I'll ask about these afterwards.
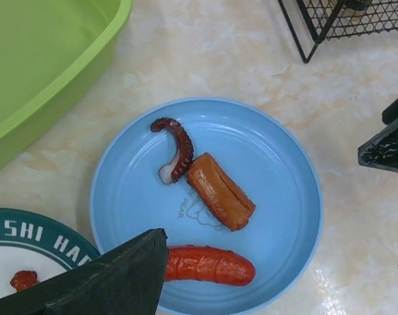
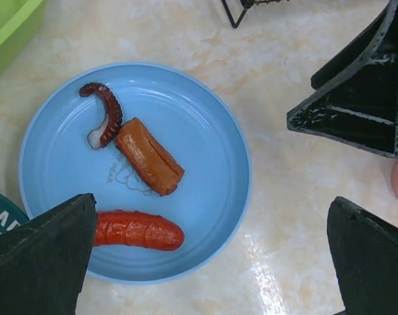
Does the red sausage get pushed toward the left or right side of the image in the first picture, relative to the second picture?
right
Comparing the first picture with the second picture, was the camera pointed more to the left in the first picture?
yes
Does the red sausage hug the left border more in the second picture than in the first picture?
yes
